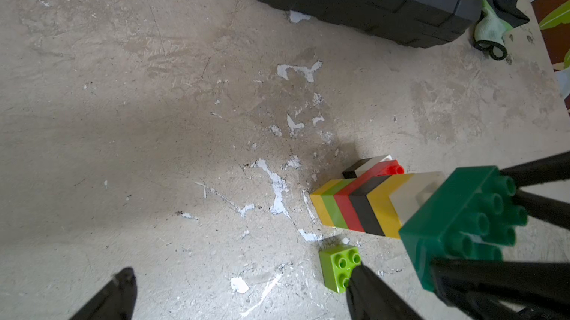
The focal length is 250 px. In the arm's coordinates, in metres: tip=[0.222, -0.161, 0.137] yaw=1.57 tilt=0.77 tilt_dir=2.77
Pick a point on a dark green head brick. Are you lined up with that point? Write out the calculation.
Dark green head brick: at (455, 223)
Going straight down, the gripper lands at: (198, 239)
Offset right in the image ≈ 0.089 m
Offset up in the image ≈ 0.018 m
Image right, in the arm's axes = (cos(yaw), sin(yaw)) = (cos(1.57), sin(1.57)) = (0.001, 1.000)
Image up, in the arm's axes = (-sin(yaw), cos(yaw)) = (-1.000, 0.001)
Move = offset right · image right + offset up · image up = 0.089 · (0.001, 1.000) + 0.018 · (-1.000, 0.001) = (-0.018, 0.089) m
New position = tip + move = (0.222, -0.161) + (-0.018, 0.089) = (0.204, -0.072) m
Length of the move = √((-0.018)² + 0.089²) = 0.091 m
Lined up (within 0.02 m)? 0.091 ≥ 0.02, so no
